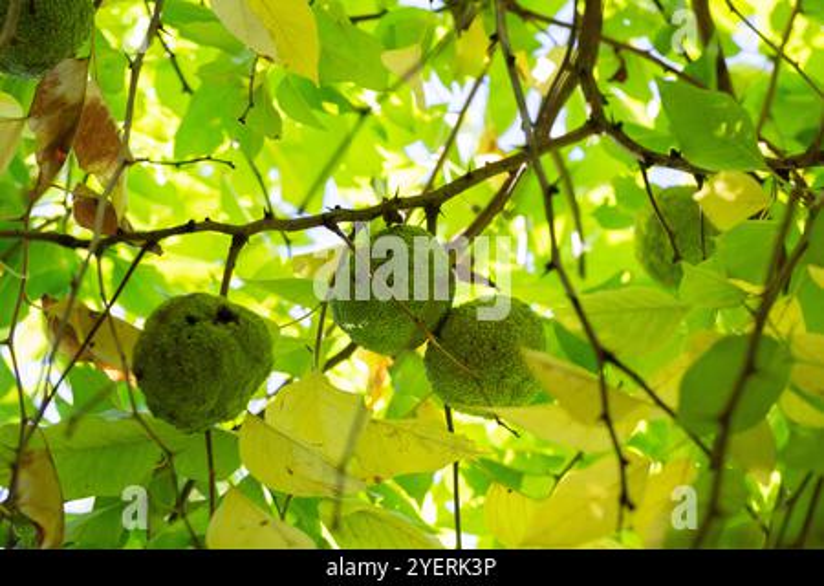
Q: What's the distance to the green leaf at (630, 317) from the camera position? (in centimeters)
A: ~138.5 cm
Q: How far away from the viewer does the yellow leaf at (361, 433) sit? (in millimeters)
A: ~1556 mm
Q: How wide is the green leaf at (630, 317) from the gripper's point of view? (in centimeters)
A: ~4.9 cm
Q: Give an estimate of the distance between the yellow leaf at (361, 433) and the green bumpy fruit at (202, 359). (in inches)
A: ~5.6 in
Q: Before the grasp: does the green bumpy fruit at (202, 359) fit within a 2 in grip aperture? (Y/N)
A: N
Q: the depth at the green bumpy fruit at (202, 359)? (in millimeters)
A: ~1560 mm
